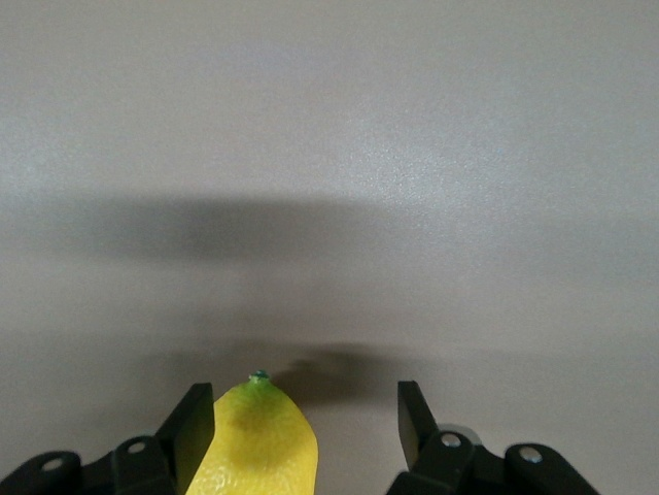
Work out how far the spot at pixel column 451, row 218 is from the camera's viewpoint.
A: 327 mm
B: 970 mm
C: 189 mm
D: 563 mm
C
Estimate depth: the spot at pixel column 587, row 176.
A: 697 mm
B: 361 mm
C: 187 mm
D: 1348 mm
C
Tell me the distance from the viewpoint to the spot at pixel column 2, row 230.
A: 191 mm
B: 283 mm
A
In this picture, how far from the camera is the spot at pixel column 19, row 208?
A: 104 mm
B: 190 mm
B
